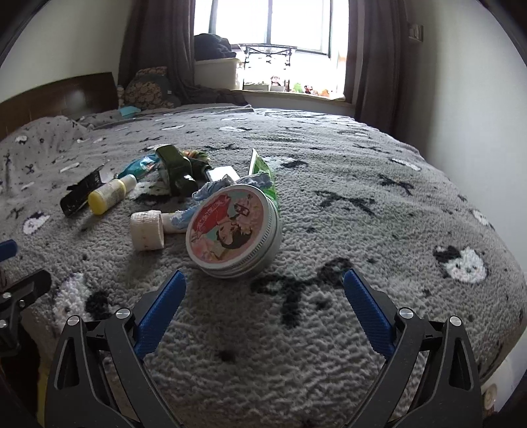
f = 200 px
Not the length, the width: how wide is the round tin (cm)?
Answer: 6.5
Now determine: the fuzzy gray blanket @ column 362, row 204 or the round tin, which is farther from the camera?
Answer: fuzzy gray blanket
